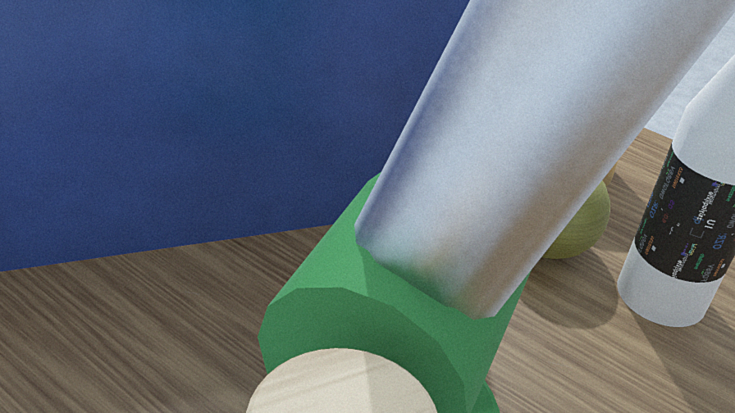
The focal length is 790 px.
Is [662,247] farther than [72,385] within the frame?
Yes

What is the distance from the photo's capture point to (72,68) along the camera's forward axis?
432mm

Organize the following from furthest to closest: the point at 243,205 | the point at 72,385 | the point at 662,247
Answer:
the point at 243,205
the point at 662,247
the point at 72,385

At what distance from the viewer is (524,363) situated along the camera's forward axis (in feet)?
1.567

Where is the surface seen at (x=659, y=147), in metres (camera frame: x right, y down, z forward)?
(0.258, -0.053, 0.695)

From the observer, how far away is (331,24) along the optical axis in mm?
467

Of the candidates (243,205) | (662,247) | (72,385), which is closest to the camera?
(72,385)

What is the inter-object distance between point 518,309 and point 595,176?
266mm

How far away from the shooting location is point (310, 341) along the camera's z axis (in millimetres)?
315

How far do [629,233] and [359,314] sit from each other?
0.358m

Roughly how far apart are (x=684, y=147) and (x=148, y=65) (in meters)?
0.312

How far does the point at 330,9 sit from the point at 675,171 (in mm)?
226

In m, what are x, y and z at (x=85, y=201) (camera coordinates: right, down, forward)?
(-0.174, -0.003, 0.486)

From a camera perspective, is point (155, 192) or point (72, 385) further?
point (155, 192)

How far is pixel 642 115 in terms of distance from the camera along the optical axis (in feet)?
0.797

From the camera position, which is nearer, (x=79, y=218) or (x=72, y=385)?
(x=72, y=385)

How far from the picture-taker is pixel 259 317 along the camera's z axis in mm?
487

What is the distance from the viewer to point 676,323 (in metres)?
0.513

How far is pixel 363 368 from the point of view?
0.273 meters

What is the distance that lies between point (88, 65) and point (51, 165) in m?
0.069

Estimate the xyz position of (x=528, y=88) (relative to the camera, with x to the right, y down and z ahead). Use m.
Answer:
(0.048, -0.035, 0.233)

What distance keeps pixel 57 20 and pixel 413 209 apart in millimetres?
244

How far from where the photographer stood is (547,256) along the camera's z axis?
539 millimetres
